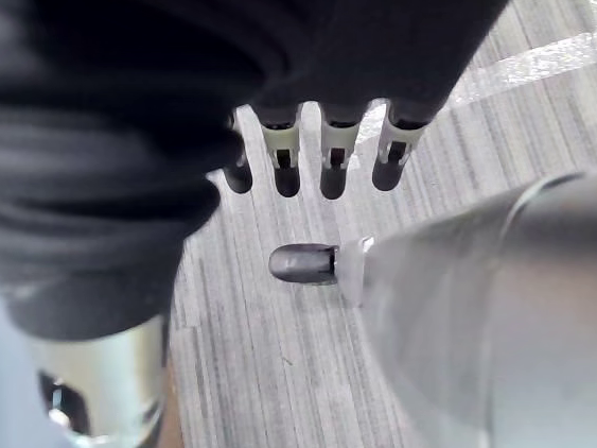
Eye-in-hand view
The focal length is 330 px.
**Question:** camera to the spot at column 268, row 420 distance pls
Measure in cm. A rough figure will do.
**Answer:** approximately 69cm

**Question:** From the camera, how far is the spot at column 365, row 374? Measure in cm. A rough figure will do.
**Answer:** approximately 63cm

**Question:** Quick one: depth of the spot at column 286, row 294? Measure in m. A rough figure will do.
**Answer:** approximately 0.69m

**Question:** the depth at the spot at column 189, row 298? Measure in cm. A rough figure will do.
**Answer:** approximately 78cm

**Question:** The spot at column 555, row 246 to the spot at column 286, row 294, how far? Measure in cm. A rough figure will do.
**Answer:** approximately 63cm

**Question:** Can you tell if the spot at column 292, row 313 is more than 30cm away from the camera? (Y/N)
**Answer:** Y

